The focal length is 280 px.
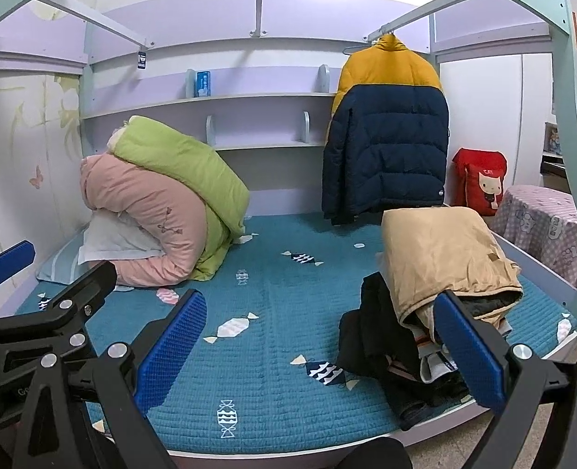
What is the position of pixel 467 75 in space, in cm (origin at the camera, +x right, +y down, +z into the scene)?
(106.8, -95.3, 126.4)

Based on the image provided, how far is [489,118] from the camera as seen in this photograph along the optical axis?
4.528 ft

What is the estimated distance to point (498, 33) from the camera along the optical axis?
0.643 metres

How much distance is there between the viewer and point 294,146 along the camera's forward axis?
3.995ft

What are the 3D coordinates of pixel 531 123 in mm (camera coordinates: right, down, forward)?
(1661, -746, 1306)

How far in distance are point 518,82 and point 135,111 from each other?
2.401m

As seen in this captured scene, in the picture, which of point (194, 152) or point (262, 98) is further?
point (262, 98)

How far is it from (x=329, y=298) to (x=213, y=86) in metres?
1.057

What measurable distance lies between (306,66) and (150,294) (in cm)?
117.7

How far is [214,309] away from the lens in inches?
31.86

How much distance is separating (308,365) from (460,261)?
410 millimetres

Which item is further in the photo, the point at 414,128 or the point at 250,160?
the point at 250,160

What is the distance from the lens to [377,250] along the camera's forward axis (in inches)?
43.13

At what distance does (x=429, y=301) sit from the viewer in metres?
0.373

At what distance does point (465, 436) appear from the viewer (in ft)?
2.040

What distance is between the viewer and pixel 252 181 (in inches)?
55.14

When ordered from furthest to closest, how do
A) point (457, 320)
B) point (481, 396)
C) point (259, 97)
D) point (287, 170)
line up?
point (287, 170), point (259, 97), point (457, 320), point (481, 396)
